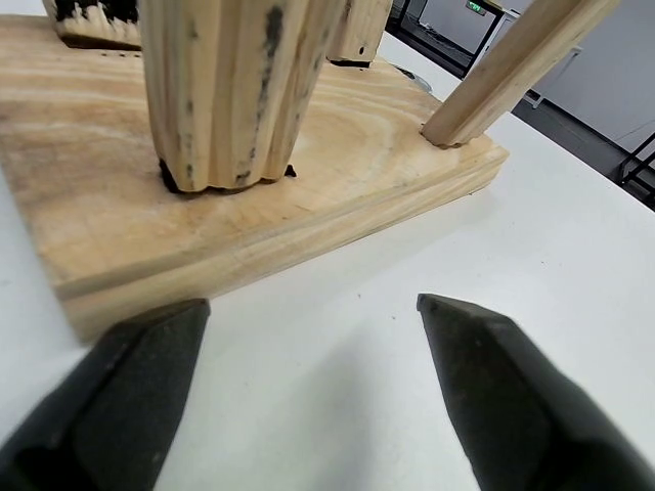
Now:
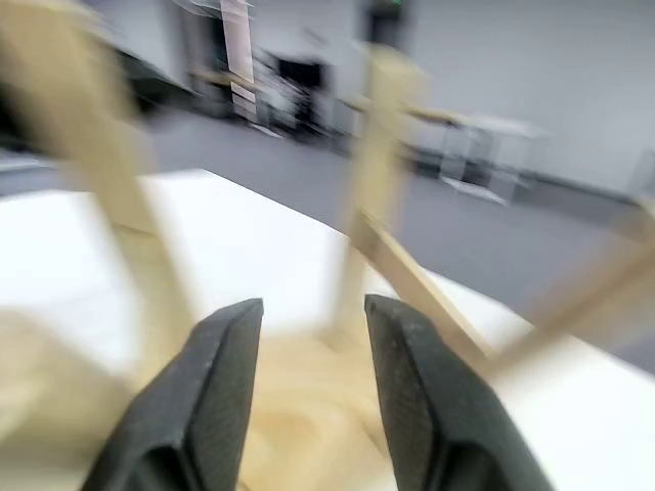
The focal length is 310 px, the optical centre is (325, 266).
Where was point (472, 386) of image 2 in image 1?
on the gripper
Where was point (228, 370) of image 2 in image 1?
on the gripper
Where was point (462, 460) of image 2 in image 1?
on the gripper
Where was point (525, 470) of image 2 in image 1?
on the gripper
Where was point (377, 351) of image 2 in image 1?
on the gripper
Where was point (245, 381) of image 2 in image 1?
on the gripper
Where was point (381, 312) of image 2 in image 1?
on the gripper
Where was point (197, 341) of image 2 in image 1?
on the gripper
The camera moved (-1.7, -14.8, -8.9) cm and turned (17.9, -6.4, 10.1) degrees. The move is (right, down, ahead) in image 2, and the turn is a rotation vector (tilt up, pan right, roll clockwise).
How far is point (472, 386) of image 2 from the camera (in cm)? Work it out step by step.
Same point in image 1: it moves with the camera, so can't triangulate
Depth ≈ 6.1 cm
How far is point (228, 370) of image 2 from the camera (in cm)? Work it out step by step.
Same point in image 1: it moves with the camera, so can't triangulate
Depth ≈ 7.0 cm
